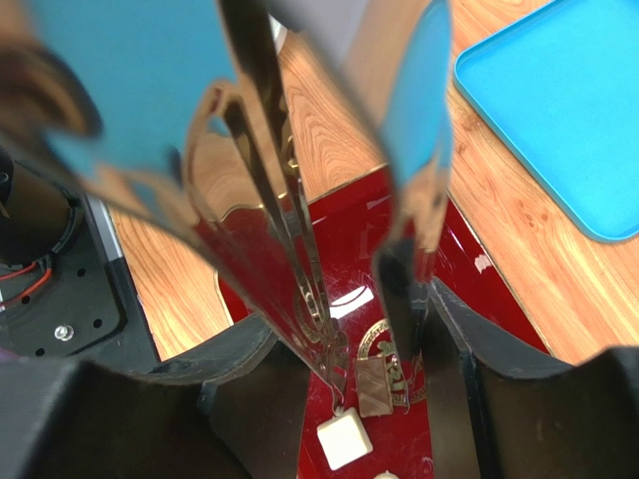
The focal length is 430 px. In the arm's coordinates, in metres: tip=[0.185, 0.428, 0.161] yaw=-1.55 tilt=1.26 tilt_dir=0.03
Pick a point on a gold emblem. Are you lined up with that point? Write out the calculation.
Gold emblem: at (375, 344)
Spot straight below the gripper: (374, 342)
Offset right in the picture ≈ 0.000 m
Offset up in the picture ≈ -0.002 m
Picture right, in the arm's axes = (cos(yaw), sin(yaw)) = (cos(-1.55), sin(-1.55)) = (0.021, -1.000)
Picture up, in the arm's axes = (-sin(yaw), cos(yaw)) = (1.000, 0.021)
Move = offset right × picture right + offset up × picture up = 0.000 × (0.021, -1.000) + (-0.002) × (1.000, 0.021) = (-0.002, 0.000) m
Target = tip + move = (0.185, 0.428) + (-0.002, 0.000) = (0.183, 0.428) m
Length of the move = √((-0.002)² + 0.000²) = 0.002 m
Lined up (within 0.02 m)? 0.002 < 0.02, so yes
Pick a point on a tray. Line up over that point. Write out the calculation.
Tray: at (621, 102)
Spot straight below the gripper: (374, 342)
Offset right in the picture ≈ 0.191 m
Offset up in the picture ≈ 0.176 m
Picture right, in the arm's axes = (cos(yaw), sin(yaw)) = (cos(-1.55), sin(-1.55)) = (0.021, -1.000)
Picture up, in the arm's axes = (-sin(yaw), cos(yaw)) = (1.000, 0.021)
Move = offset right × picture right + offset up × picture up = 0.191 × (0.021, -1.000) + 0.176 × (1.000, 0.021) = (0.180, -0.187) m
Target = tip + move = (0.185, 0.428) + (0.180, -0.187) = (0.365, 0.241) m
Length of the move = √(0.180² + (-0.187)²) = 0.260 m
Lined up before moving (within 0.02 m)? 0.260 ≥ 0.02, so no
